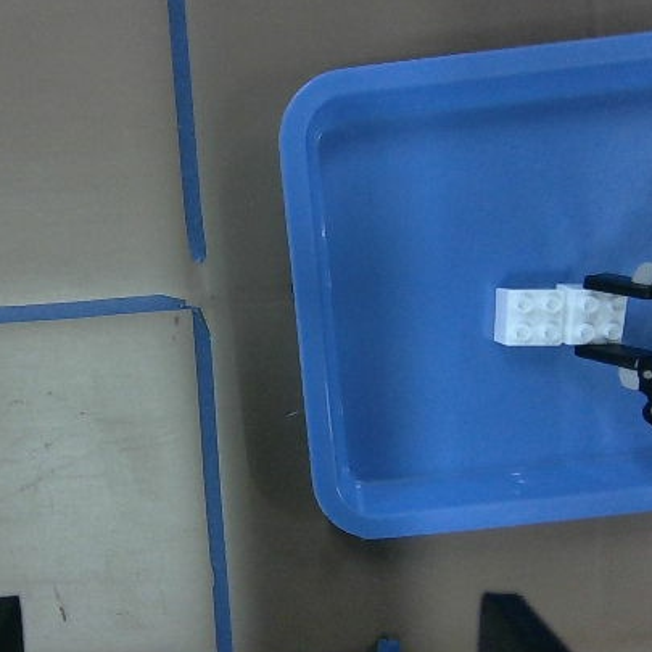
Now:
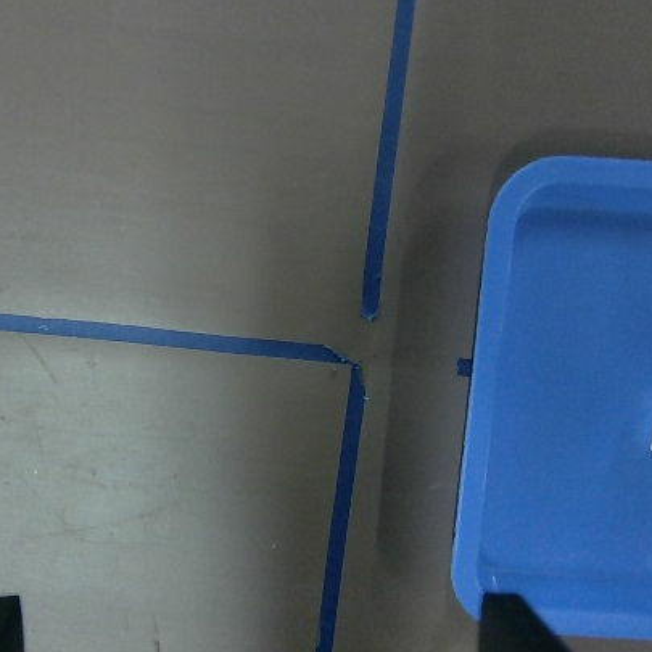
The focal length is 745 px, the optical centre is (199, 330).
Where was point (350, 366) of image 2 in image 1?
[190, 310]
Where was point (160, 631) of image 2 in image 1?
[62, 597]
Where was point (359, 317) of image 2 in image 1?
[190, 262]
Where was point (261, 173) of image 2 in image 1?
[69, 141]
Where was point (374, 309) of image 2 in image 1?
[202, 252]
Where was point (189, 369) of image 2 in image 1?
[38, 340]
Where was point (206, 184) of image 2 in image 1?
[19, 161]
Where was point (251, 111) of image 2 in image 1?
[48, 84]
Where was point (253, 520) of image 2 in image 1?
[128, 475]
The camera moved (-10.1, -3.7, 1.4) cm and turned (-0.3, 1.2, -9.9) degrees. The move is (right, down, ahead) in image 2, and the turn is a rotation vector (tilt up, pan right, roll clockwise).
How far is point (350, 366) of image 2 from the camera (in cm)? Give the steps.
Same point in image 1: (190, 310)
Lens distortion: small
Without the rotation = (190, 310) rotated by (0.3, -1.2, 9.9) degrees = (178, 304)
Parallax in x = 178 − 350 = -172 px
Pixels from centre = 178 − 199 = -21 px
Depth = (focal length × move right − pixels from centre × move ahead) / parallax = (745 × (-10.1) − (-21) × 1.4) / (-172) = (-7524.5 − (-29.4)) / (-172) = -7495.1 / (-172) = 43.6 cm
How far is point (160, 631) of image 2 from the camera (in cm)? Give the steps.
Same point in image 1: (62, 597)
Lens distortion: small
Without the rotation = (62, 597) rotated by (0.3, -1.2, 9.9) degrees = (2, 565)
Parallax in x = 2 − 160 = -158 px
Pixels from centre = 2 − 199 = -197 px
Depth = (focal length × move right − pixels from centre × move ahead) / parallax = (745 × (-10.1) − (-197) × 1.4) / (-158) = (-7524.5 − (-275.8)) / (-158) = -7248.7 / (-158) = 45.9 cm
